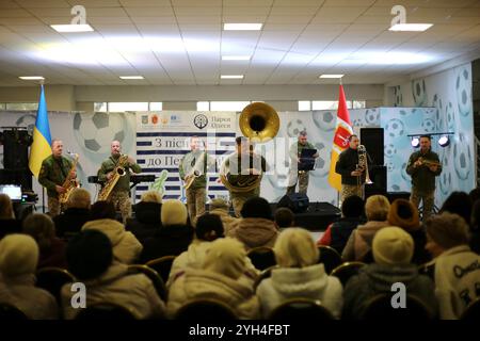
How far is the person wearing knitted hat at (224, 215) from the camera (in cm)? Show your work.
Endpoints: (212, 199), (232, 227)
True size ≈ 32.8 cm
Size in the image = √((232 - 212)² + (227 - 199)²) = 34 px
Focal length ≈ 560 px
Distance = focal length × true size / size in the image = 560 × 32.8 / 34 = 540.2 cm
